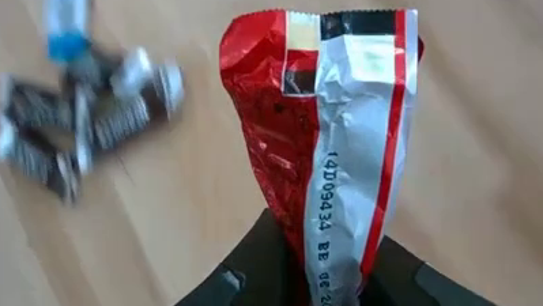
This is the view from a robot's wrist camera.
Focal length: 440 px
Prompt: how far apart pixel column 287, row 226 and pixel column 59, row 10
(A) 26.9 centimetres
(B) 13.2 centimetres
Response: A

Prompt: Work out which of pixel column 287, row 0 and pixel column 33, row 298 is closer to the camera.
(A) pixel column 33, row 298
(B) pixel column 287, row 0
Response: B

Prompt: What's the distance to pixel column 119, row 97 from the camera position?
(A) 48.9 centimetres
(B) 92.6 centimetres
(C) 25.8 centimetres
(D) 13.6 centimetres
Response: C

Prompt: How far off is pixel column 364, row 22 from whoever took this picture?
(A) 14.5 centimetres
(B) 7.0 centimetres
Response: B

